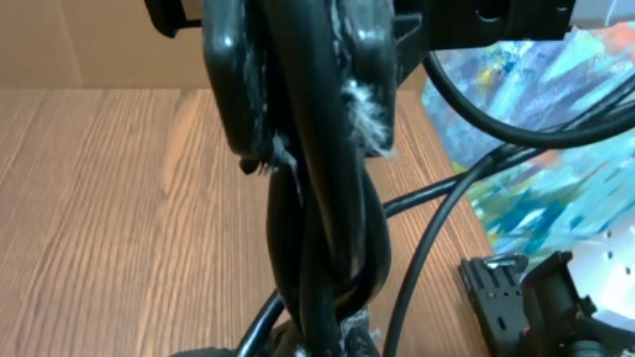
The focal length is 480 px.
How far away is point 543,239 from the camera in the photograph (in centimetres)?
127.1

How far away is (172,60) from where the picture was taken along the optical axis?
0.79m

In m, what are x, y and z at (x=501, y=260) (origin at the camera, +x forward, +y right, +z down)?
(0.569, 0.225, 0.100)

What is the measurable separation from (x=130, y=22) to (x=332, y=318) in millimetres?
767

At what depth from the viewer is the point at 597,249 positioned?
360 millimetres

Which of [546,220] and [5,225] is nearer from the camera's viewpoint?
[5,225]

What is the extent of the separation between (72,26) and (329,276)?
798 mm

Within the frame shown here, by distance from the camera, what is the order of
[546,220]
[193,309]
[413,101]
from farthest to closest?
1. [546,220]
2. [413,101]
3. [193,309]

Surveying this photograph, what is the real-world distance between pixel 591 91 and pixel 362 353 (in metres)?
1.04

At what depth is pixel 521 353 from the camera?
0.45 metres

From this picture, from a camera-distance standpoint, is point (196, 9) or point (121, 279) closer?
point (196, 9)

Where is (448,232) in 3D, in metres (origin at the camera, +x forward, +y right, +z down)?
(0.628, 0.176, 0.072)

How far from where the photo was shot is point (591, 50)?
0.87m

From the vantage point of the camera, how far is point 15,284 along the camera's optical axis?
52.4 centimetres

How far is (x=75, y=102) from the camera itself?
0.77 m

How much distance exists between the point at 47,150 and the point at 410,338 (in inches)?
21.89

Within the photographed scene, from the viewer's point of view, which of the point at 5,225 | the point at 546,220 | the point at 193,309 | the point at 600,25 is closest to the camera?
the point at 600,25

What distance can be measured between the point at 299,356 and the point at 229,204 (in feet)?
1.86

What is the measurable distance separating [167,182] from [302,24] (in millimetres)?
640

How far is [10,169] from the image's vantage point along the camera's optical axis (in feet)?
2.14

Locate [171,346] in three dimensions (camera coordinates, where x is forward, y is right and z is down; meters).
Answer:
(0.485, -0.147, 0.170)

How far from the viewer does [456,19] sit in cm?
11.7

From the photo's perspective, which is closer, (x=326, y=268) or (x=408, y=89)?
(x=326, y=268)
